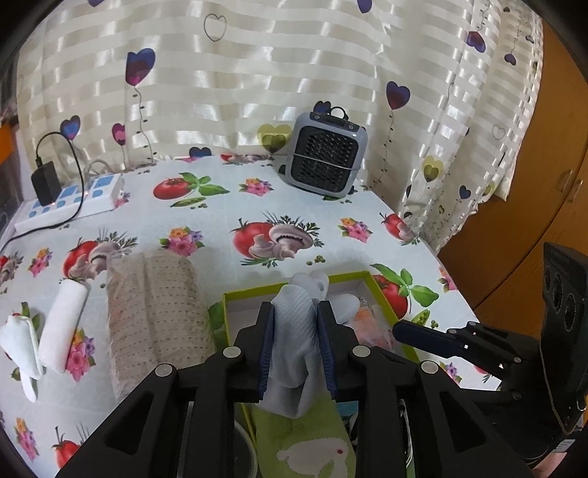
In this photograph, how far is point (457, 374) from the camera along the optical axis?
0.187 metres

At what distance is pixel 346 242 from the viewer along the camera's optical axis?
30.7cm

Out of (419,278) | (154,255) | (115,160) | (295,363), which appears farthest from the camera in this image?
(115,160)

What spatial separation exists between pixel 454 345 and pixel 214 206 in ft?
1.058

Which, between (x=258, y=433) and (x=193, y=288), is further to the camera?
(x=193, y=288)

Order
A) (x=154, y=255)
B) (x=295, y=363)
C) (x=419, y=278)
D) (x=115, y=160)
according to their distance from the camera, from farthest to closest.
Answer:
(x=115, y=160)
(x=419, y=278)
(x=154, y=255)
(x=295, y=363)

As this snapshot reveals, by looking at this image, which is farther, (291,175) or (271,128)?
(271,128)

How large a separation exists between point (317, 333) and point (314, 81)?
1.429 feet

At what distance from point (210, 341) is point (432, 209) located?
91.2 centimetres

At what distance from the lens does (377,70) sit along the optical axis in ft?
1.160

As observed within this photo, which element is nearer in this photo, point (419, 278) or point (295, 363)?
point (295, 363)

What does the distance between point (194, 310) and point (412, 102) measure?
51.3 cm

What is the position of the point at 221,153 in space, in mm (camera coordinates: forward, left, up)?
(416, 146, 196)

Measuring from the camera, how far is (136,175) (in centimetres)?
32.8

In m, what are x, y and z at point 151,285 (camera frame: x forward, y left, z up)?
(0.135, 0.099, -0.025)

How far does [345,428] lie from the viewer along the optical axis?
4.36 inches

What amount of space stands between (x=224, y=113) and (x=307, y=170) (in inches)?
7.39

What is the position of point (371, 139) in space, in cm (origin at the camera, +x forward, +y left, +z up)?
(48.2, -19.0, 26.8)

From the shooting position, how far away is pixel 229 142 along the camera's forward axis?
1.313 ft

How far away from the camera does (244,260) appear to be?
0.823 ft

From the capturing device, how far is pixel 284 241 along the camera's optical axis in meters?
0.285

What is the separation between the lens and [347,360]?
0.244ft

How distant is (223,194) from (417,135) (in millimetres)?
407
